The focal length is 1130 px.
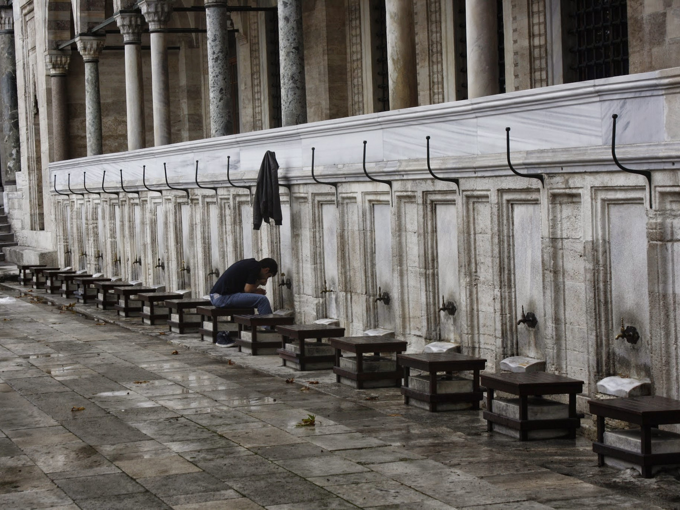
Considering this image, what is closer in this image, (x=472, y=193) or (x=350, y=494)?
(x=350, y=494)

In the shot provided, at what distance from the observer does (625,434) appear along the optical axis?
7055 millimetres

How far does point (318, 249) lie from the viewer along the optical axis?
12805 mm

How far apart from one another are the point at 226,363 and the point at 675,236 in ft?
19.5

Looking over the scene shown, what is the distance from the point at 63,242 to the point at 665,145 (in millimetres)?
18875

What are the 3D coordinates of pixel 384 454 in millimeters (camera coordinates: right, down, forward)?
(298, 1349, 7606)

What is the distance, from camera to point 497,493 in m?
6.49

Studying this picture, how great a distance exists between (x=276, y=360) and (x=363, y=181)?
2.23 metres

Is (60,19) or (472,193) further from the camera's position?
(60,19)

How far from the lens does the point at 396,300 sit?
1109 centimetres

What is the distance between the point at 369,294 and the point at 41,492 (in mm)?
5363

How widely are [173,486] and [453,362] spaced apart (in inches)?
118

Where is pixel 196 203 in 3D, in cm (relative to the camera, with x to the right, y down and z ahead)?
(-208, -75, 1626)

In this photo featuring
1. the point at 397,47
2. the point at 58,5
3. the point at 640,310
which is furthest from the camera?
the point at 58,5

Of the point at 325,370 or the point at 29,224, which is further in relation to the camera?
the point at 29,224

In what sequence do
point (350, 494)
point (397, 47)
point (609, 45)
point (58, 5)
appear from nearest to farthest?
point (350, 494), point (397, 47), point (609, 45), point (58, 5)

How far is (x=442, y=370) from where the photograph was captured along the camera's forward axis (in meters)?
9.13

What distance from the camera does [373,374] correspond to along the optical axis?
10.3 meters

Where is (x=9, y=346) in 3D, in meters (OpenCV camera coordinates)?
(-4.11, 1.14, 14.00)

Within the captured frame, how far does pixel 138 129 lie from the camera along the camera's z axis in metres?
22.0

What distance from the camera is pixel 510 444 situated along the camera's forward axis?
7876mm

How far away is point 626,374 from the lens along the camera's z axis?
26.6ft

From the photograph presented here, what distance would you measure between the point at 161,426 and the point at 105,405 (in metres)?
1.16
